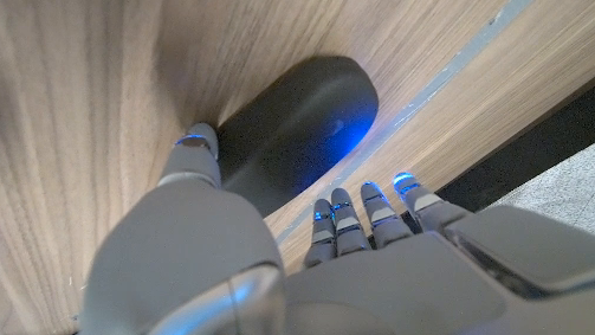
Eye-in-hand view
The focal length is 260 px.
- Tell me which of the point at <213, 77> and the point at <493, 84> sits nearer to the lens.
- Going with the point at <213, 77>.
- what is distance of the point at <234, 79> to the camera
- Somewhere near 130 mm.
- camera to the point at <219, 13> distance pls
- Roughly 105 mm from the viewpoint.
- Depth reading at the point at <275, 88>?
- Close to 134 mm.
